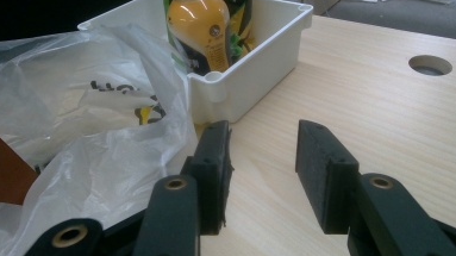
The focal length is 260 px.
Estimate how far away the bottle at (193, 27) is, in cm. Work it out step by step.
Actual size ≈ 5.6 cm
Endpoints: (169, 28), (229, 26)
Size in pixels = √((229 - 169)² + (28 - 26)²) = 60 px
Distance from the camera = focal length · actual size / size in pixels = 260 · 5.6 / 60 = 24.3 cm
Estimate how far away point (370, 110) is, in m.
0.300
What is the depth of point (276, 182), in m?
0.249
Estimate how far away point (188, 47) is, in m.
0.249
